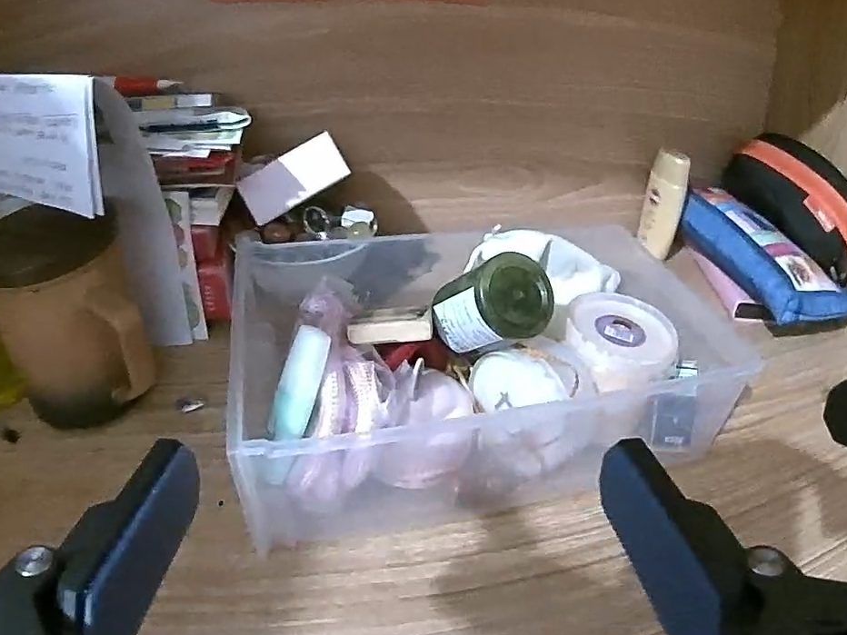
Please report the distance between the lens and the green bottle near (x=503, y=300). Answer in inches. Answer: 9.5 inches.
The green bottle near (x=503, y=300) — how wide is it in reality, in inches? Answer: 1.4 inches.
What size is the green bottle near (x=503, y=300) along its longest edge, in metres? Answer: 0.057 metres.
